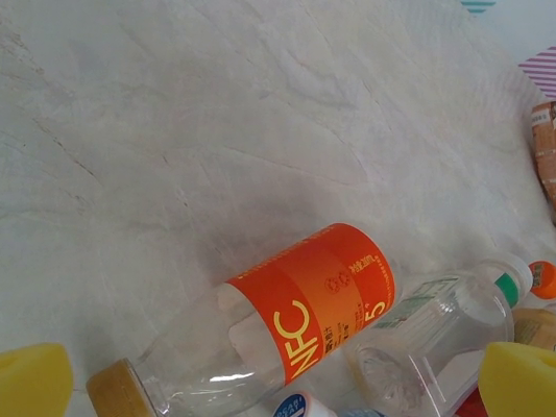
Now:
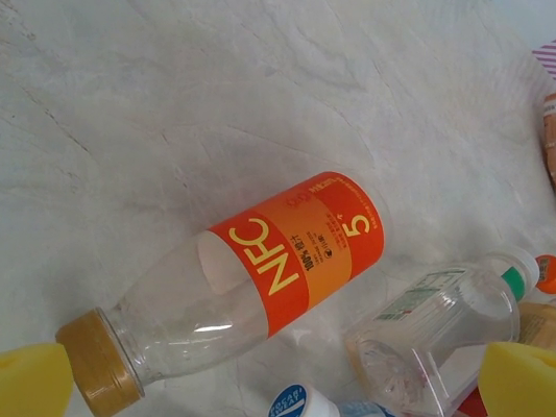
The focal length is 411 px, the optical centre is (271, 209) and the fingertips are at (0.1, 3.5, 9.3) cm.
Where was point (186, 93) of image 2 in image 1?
[184, 117]
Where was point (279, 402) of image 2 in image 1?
[280, 412]
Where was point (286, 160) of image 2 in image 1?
[281, 177]
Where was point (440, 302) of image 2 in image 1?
[435, 309]
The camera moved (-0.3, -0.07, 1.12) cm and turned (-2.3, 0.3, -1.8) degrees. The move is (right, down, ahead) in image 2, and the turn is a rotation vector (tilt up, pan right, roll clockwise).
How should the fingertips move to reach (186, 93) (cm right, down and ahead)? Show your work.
Match in image 1: (184, 117)
Lens distortion: small
Without the rotation = (184, 117) rotated by (2.3, -0.3, 1.8) degrees = (184, 97)
Shift in y = 97 - 93 = 4 px, too small to triangulate
Estimated depth ≈ 23.1 cm
Right of the camera = (x - centre x) * depth / focal length = (186 - 271) * 23.1 / 411 = -4.8 cm
Down from the camera = (y - centre y) * depth / focal length = (93 - 209) * 23.1 / 411 = -6.5 cm
From the fingertips = (right, down, depth) - fingertips = (-4.8, -6.5, 23.1) - (0.1, 3.5, 9.3) = (-4.9, -10.0, 13.8) cm
Is that point where the fingertips would close? no
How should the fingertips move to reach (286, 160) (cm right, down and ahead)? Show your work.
Match in image 1: (281, 177)
Lens distortion: small
Without the rotation = (281, 177) rotated by (2.3, -0.3, 1.8) degrees = (280, 161)
Shift in x = 280 - 286 = -6 px, too small to triangulate
Estimated depth ≈ 25.9 cm
Right of the camera = (x - centre x) * depth / focal length = (286 - 271) * 25.9 / 411 = 0.9 cm
Down from the camera = (y - centre y) * depth / focal length = (160 - 209) * 25.9 / 411 = -3.1 cm
From the fingertips = (right, down, depth) - fingertips = (0.9, -3.1, 25.9) - (0.1, 3.5, 9.3) = (0.8, -6.6, 16.6) cm
Is that point where the fingertips would close? no
